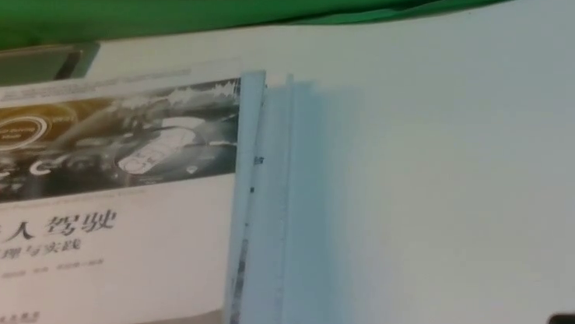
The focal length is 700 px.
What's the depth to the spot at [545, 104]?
Depth: 0.423 metres.
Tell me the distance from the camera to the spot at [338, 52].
0.537 metres or so.
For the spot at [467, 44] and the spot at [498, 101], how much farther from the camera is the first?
The spot at [467, 44] is farther by 0.079 metres.
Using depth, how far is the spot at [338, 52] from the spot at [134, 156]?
Somewhere around 0.227 metres.
